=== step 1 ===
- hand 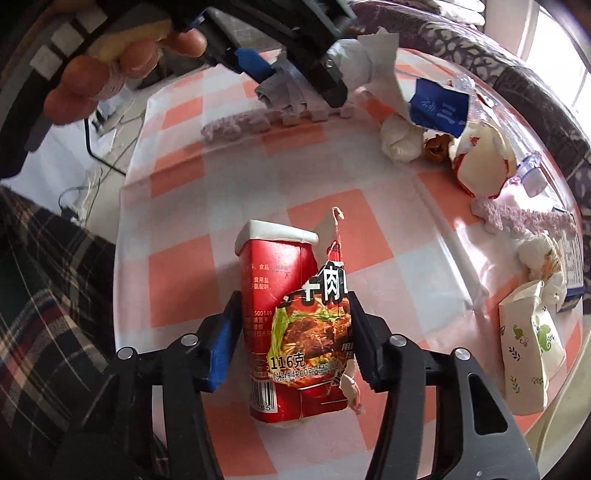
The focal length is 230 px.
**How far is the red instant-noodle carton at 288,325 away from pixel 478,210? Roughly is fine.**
0.18m

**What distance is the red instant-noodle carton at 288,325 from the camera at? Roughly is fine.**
0.09m

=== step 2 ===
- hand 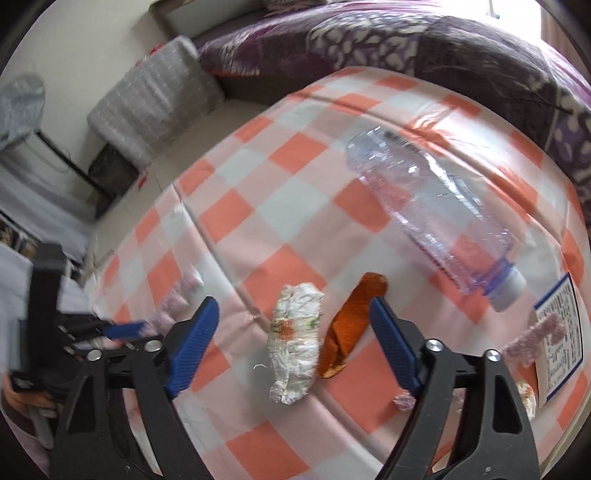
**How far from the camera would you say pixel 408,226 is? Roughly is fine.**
0.17m

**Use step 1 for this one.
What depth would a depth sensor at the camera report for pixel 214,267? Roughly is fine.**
0.16m

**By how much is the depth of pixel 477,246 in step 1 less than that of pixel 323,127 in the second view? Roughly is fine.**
0.12m

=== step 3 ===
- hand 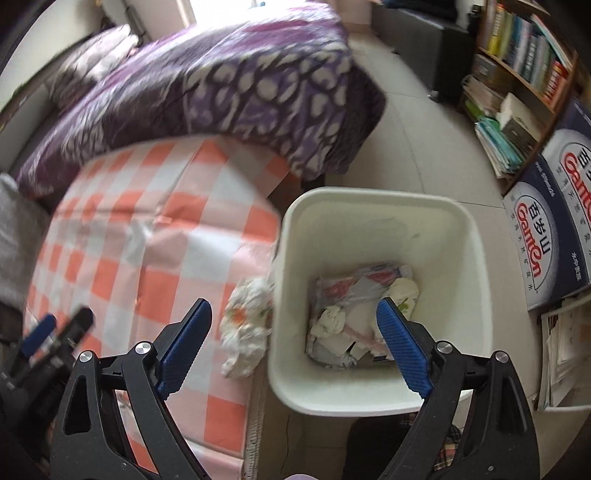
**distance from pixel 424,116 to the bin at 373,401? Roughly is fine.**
0.93m

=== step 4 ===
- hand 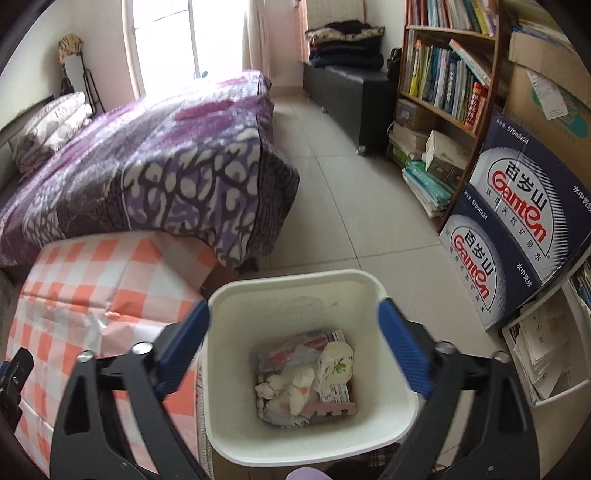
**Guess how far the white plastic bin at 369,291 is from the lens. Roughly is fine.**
0.28m

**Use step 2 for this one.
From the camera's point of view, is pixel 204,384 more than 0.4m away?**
nope

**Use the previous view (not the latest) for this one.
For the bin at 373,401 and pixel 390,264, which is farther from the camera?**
pixel 390,264

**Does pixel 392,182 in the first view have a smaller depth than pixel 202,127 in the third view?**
yep

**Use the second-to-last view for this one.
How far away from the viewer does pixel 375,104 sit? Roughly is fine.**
0.33m

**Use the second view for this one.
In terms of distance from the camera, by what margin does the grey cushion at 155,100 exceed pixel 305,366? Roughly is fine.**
0.70m

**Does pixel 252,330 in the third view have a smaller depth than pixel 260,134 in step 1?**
yep

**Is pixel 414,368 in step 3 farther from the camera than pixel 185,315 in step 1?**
nope

